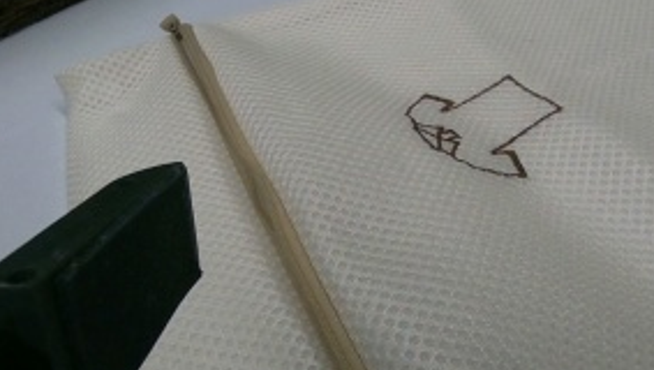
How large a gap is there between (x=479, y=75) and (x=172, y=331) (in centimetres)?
16.4

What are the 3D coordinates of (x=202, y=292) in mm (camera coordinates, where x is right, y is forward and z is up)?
(-40, 173, -35)

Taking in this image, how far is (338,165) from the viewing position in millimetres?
183

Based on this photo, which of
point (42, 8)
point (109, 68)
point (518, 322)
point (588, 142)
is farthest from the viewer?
point (42, 8)

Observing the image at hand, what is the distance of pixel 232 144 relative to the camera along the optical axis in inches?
8.06

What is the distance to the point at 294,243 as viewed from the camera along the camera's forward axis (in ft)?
0.55

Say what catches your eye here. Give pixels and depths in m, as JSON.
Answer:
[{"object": "zipper", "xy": [271, 218], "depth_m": 0.178}]

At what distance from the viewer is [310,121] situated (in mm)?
202

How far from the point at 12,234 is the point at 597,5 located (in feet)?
0.95

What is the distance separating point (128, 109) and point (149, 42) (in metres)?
0.04

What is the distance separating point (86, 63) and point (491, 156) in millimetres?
202

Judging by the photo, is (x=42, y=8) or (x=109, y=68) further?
(x=42, y=8)

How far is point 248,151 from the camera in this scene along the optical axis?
0.648 feet

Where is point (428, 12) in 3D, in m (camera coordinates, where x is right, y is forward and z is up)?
(0.056, 0.267, 0.095)

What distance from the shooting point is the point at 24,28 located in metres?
0.33

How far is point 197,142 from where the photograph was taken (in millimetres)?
215

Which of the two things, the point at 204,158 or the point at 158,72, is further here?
the point at 158,72

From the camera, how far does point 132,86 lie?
10.03 inches
